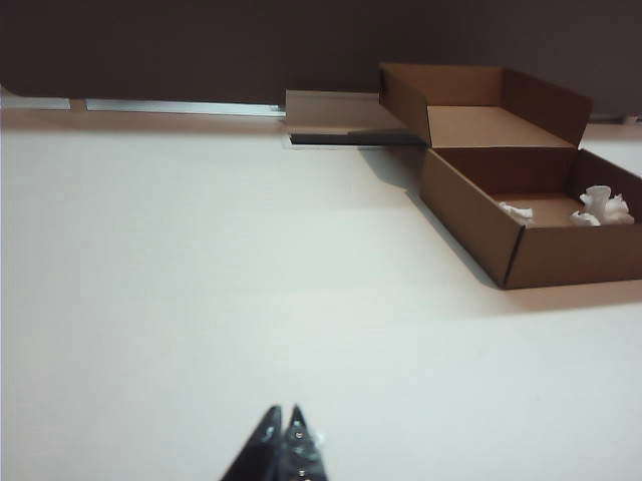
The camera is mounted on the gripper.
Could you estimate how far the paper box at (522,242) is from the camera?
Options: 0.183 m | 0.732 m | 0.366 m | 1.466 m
0.366 m
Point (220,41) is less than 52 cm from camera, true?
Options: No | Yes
No
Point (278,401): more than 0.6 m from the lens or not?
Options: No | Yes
No
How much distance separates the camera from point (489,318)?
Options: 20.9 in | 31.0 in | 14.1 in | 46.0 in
14.1 in
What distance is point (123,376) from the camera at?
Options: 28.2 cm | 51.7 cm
28.2 cm
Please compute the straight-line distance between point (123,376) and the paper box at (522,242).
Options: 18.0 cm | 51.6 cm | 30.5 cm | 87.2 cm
30.5 cm
